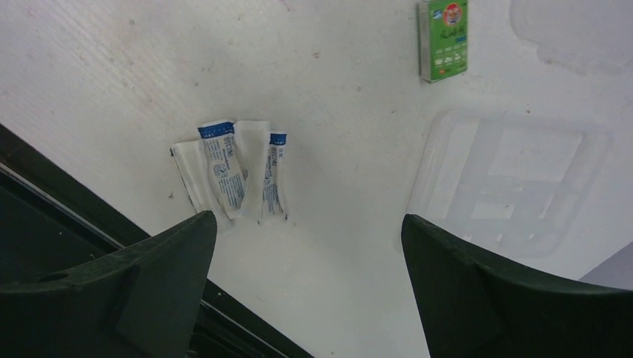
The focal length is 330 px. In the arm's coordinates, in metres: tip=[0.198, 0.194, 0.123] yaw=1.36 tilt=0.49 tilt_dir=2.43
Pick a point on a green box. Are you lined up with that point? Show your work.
Green box: at (440, 52)
Where the gripper would land: (273, 141)
Error right in the picture: about 0.128 m
Error up in the picture: about 0.062 m
Picture right, in the arm's axes = (cos(yaw), sin(yaw)) = (cos(1.36), sin(1.36)) = (0.209, 0.978)
Picture up, in the arm's axes = (-sin(yaw), cos(yaw)) = (-0.978, 0.209)
Move = error right * picture right + error up * picture up = 0.128 * (0.209, 0.978) + 0.062 * (-0.978, 0.209) = (-0.034, 0.138) m
New position = tip + move = (0.198, 0.194) + (-0.034, 0.138) = (0.164, 0.332) m
Distance to move = sqrt((-0.034)^2 + 0.138^2) = 0.142 m
Lined up (within 0.02 m)? 0.142 >= 0.02, so no
